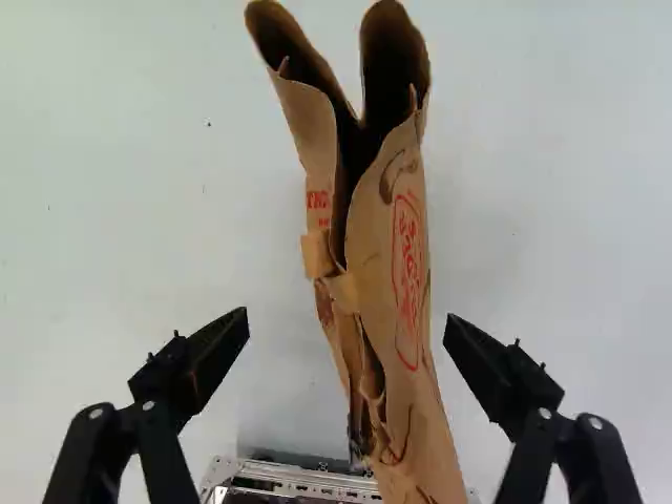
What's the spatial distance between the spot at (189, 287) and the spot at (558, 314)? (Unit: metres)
around 0.747 meters

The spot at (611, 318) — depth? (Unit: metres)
around 0.511 meters

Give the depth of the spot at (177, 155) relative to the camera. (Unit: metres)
around 0.438 meters

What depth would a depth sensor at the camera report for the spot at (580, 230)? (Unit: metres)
around 0.470 meters

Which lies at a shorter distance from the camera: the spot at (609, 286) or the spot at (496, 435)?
the spot at (609, 286)

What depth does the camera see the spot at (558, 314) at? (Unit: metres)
around 0.509 meters

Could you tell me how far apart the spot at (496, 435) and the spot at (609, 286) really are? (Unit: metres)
around 0.406 meters

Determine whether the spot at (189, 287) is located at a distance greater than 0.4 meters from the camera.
yes

